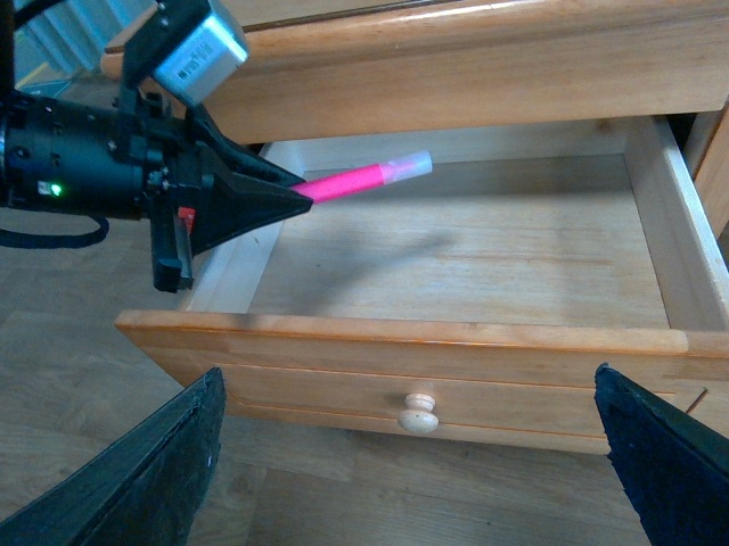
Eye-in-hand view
Planning a pinch grasp on the round pale knob: how wide is it, in m? -> 0.019
The round pale knob — depth, in m? -> 0.267
Let me know the depth of the pink marker. Give it in m. -> 0.302
